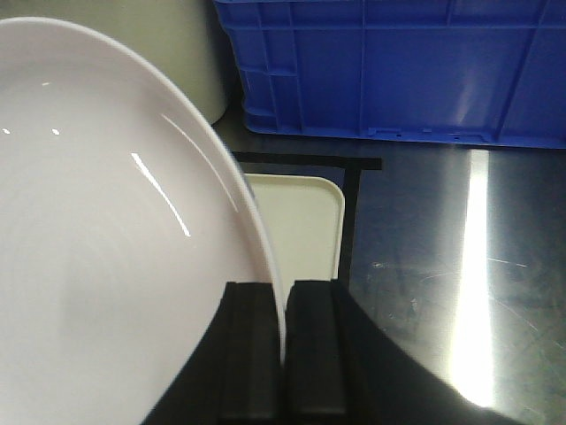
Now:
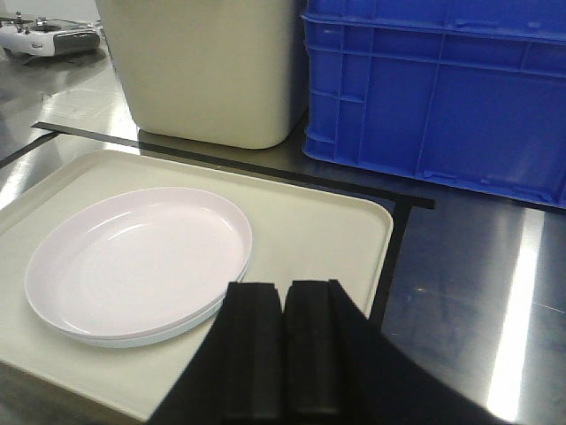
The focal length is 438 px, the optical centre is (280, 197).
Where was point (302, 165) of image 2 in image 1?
[247, 140]
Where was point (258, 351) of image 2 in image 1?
on the gripper
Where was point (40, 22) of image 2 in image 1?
out of view
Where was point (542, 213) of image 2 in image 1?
[485, 154]
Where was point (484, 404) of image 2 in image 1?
[443, 371]
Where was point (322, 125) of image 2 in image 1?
[258, 99]
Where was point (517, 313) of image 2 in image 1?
[466, 272]
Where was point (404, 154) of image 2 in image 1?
[346, 116]
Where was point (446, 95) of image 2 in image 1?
[376, 57]
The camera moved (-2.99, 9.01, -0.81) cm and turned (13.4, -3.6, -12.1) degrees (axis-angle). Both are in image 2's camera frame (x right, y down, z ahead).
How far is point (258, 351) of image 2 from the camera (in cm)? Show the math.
Match in image 1: it moves with the camera, so can't triangulate
Depth ~ 8.7 cm
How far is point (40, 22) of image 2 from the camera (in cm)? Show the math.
Match in image 1: out of view, so can't triangulate
Depth ~ 85.6 cm
